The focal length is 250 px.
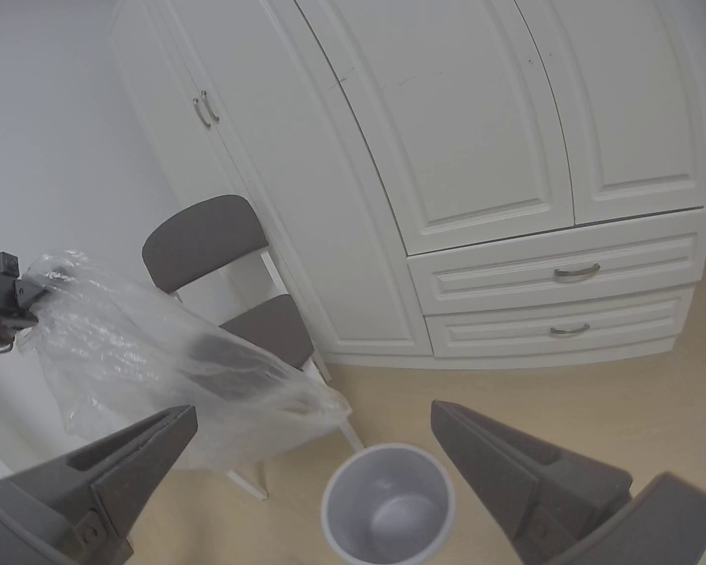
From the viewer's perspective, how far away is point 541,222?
49.0cm

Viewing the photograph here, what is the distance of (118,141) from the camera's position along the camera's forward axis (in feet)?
2.147

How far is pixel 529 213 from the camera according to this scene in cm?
49.2

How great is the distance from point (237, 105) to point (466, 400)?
1.070 metres

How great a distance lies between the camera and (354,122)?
20.26 inches

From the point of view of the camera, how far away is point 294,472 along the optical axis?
0.663 metres

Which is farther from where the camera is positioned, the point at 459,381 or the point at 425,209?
the point at 459,381

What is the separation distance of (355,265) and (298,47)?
57.6 cm

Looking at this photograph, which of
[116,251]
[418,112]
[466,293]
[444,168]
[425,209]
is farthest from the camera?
[116,251]

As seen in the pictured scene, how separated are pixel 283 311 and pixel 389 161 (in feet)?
1.498

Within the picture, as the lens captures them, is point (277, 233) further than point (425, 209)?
Yes

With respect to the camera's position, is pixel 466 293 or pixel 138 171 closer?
pixel 466 293

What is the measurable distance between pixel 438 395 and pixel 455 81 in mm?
815

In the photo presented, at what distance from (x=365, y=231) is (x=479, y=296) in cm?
33.3

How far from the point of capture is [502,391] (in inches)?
27.18

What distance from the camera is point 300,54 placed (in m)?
0.451

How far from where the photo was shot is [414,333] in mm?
792

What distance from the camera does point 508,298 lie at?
598 millimetres

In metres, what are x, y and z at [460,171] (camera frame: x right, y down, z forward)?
(0.232, -0.230, 0.501)

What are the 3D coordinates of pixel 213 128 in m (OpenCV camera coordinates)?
(-0.409, -0.476, 0.626)

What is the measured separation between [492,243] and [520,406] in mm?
462

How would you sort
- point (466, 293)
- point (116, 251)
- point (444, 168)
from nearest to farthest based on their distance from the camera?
1. point (444, 168)
2. point (466, 293)
3. point (116, 251)

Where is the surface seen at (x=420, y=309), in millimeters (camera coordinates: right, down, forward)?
(195, 78, 735)
